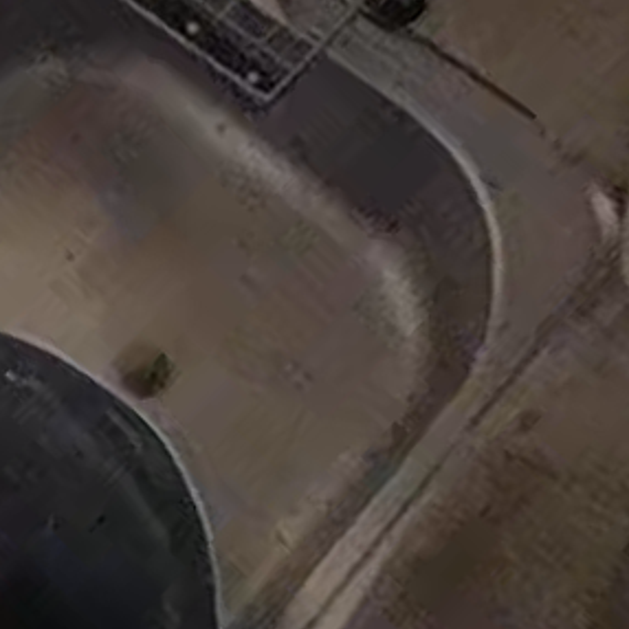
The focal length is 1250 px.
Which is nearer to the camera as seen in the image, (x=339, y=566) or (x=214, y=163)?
(x=339, y=566)

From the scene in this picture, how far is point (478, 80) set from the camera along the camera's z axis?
58.3cm

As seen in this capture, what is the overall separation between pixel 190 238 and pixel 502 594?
303 mm

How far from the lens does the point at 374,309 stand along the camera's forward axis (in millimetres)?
708

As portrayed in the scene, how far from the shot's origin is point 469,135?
1.904 ft

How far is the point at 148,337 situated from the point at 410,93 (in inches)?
8.86

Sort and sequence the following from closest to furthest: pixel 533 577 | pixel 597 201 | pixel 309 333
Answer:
pixel 533 577
pixel 597 201
pixel 309 333

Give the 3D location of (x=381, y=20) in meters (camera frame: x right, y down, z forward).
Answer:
(0.032, -0.138, 0.585)

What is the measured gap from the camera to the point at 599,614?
49.6cm

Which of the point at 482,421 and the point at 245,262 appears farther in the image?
the point at 245,262

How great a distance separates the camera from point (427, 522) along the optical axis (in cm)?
51.8

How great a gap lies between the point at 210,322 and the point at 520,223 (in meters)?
0.219

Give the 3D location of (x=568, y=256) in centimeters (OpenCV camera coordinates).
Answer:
(11.1, -2.6, 56.5)

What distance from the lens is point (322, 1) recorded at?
0.586 metres

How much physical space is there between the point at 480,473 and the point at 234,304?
0.240 meters

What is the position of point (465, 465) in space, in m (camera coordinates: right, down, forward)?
(0.060, 0.060, 0.522)

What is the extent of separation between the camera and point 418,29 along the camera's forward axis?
0.584m

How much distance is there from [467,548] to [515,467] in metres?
0.038

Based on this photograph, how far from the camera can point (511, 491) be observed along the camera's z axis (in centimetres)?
51.7

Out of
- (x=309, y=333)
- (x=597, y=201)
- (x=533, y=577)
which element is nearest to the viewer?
(x=533, y=577)

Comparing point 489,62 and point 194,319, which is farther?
point 194,319

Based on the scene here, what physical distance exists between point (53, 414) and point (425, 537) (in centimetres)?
17.1

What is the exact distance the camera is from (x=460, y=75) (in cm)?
58.3
